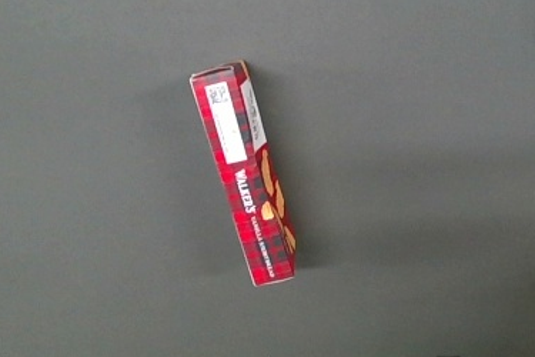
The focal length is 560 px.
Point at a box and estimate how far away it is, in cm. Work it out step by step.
Pixel: (246, 176)
Edge pixels: (216, 68), (277, 282)
Size in pixels = √((277 - 216)² + (282 - 68)²) = 223 px
True size ≈ 21.9 cm
Distance = focal length × true size / size in pixels = 560 × 21.9 / 223 = 55.0 cm
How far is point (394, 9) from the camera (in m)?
0.57
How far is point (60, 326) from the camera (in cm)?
69.0
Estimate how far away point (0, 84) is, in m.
0.60
